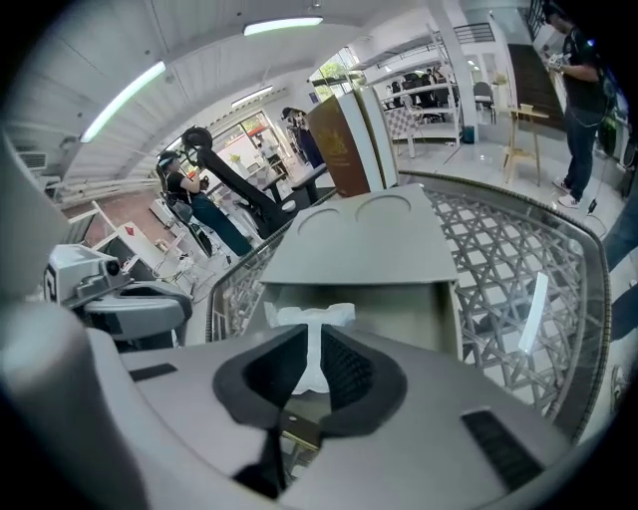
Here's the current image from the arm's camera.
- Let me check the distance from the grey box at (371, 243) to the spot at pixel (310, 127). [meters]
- approx 0.322 m
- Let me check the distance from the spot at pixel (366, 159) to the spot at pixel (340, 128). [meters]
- approx 0.076 m
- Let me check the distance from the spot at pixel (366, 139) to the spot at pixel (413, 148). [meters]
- approx 2.426 m
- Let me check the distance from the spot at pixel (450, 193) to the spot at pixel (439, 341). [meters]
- approx 0.291 m
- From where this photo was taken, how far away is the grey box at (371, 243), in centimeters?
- About 17.4 cm.
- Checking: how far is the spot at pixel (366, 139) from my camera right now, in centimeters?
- Roughly 23.7 cm from the viewpoint.
